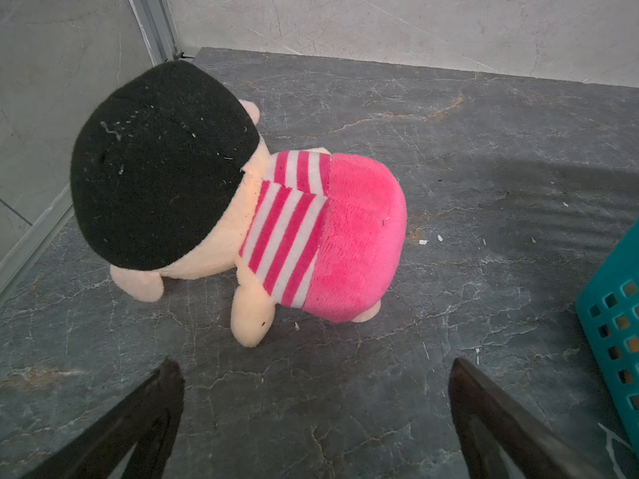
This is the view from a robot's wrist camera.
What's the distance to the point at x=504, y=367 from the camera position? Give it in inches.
6.2in
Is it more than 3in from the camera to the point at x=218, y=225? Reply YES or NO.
YES
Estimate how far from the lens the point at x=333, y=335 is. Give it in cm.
16.4cm
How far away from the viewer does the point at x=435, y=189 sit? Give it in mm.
233mm
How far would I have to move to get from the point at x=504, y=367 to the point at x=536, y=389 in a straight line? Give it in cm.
1.7cm
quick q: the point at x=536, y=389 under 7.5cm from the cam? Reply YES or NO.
NO
